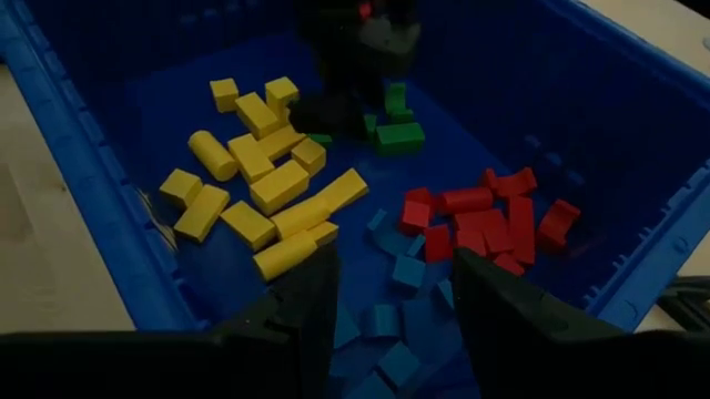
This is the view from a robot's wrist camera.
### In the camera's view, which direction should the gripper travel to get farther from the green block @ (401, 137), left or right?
left

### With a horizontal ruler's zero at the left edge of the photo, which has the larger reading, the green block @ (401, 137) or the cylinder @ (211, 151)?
the green block

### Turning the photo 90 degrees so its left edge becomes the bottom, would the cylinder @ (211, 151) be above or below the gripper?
below

